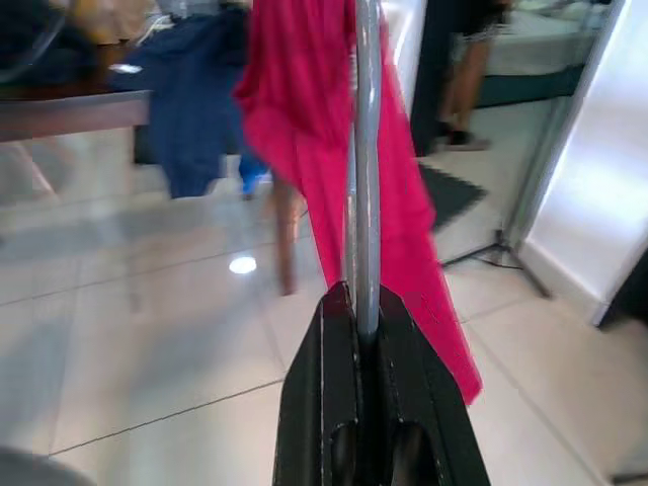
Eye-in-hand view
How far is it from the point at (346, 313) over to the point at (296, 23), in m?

around 0.27m

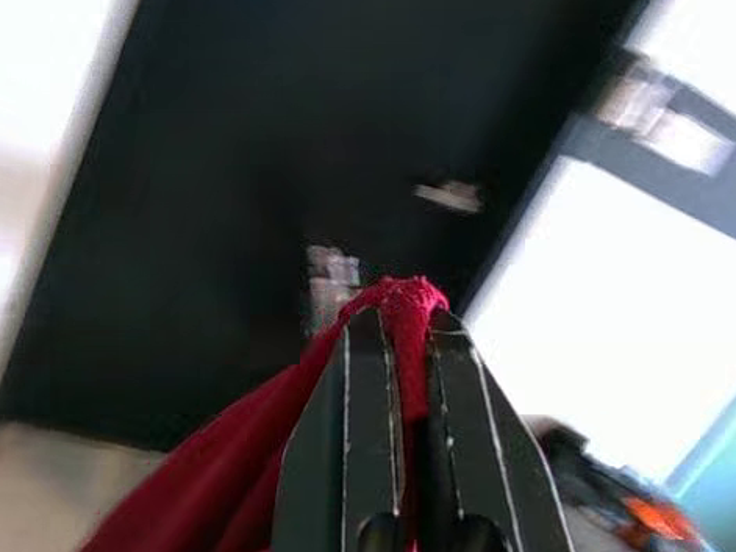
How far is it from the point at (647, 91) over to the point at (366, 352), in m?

around 1.23m

